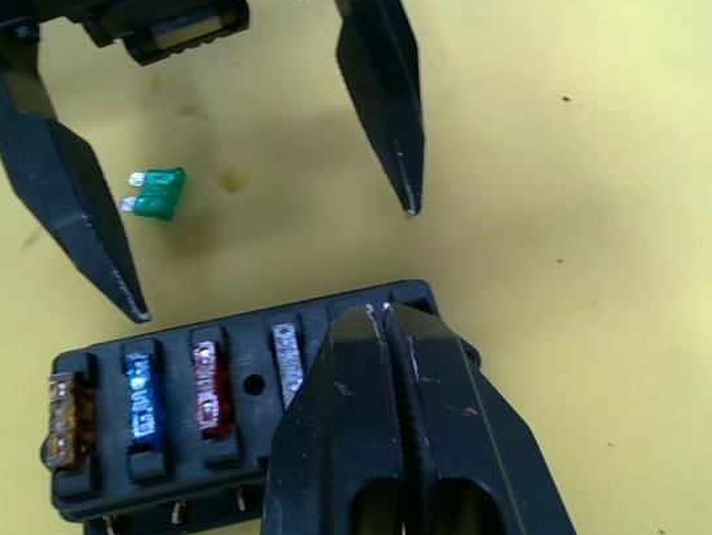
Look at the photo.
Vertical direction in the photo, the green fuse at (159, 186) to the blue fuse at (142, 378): down.
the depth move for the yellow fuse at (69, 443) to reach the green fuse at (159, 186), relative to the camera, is farther
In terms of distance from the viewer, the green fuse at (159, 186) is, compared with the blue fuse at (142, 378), farther.
